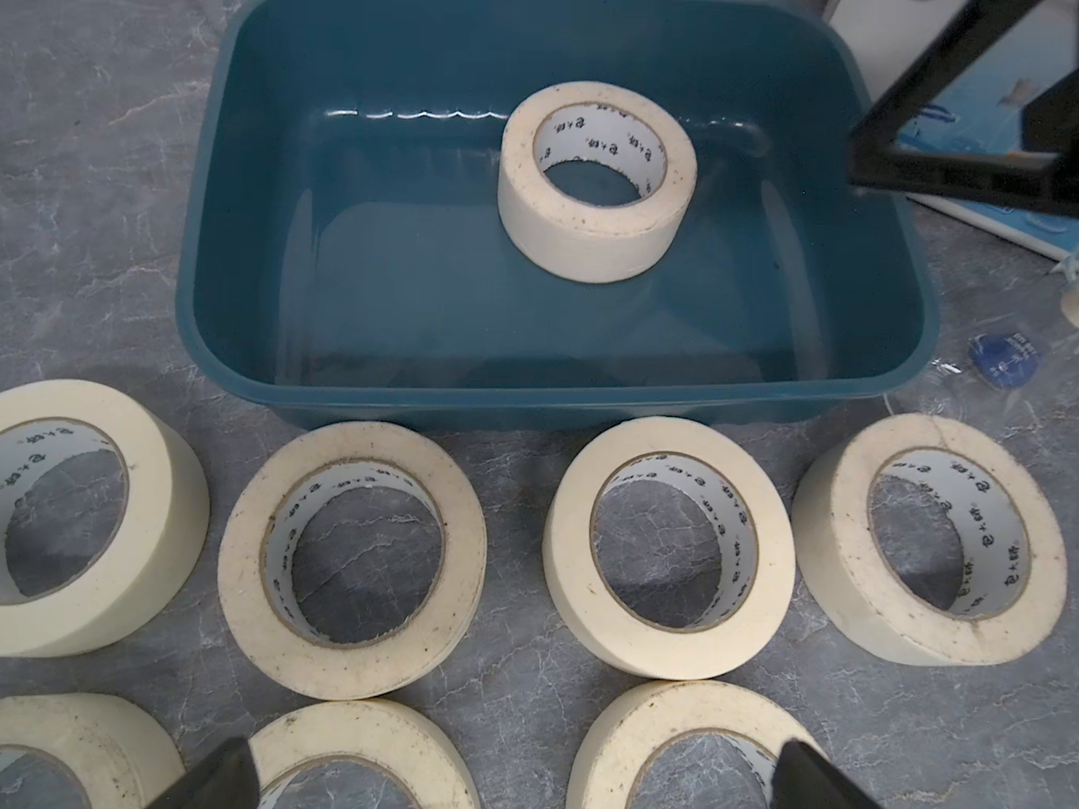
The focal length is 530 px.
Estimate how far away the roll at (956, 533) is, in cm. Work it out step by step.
Physical span ~ 12.2 cm
Edge pixels: (827, 613), (1036, 485)
Span in pixels = sqrt((1036 - 827)**2 + (613 - 485)**2) = 245 px
Depth = focal length * physical span / span in pixels = 530 * 12.2 / 245 = 26.4 cm
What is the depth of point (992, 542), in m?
0.273
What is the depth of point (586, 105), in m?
0.321
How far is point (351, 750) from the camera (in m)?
0.209
